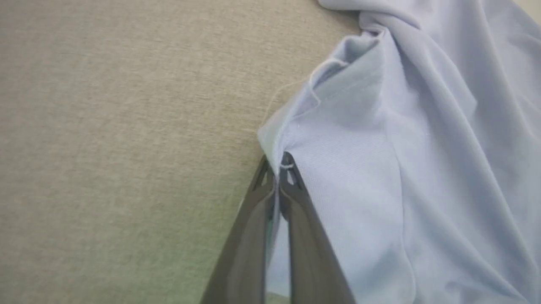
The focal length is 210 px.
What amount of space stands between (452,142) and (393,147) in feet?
0.165

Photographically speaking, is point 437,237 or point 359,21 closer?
point 437,237

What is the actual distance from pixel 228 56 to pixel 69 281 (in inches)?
6.72

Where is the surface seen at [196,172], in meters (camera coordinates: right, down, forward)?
(-0.046, 0.018, 0.128)

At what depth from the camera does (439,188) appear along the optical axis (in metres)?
0.151

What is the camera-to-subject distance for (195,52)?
0.525 ft

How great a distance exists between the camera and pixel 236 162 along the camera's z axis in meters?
0.133

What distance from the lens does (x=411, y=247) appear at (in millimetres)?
130

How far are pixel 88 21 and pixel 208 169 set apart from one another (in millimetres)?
164

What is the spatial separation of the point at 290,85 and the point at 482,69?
0.178m

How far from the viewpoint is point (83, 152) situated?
124mm

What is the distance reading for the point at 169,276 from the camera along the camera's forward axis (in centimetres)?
11.0

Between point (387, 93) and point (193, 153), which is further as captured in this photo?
point (387, 93)

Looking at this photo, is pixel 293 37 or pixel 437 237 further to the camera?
pixel 293 37

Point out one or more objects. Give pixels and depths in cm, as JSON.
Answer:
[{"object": "garment", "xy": [401, 169], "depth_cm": 14.8}]

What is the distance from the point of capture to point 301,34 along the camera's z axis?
0.184 m

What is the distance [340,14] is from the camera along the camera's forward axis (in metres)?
0.206

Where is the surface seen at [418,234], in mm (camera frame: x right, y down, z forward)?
(98, 60, 133)
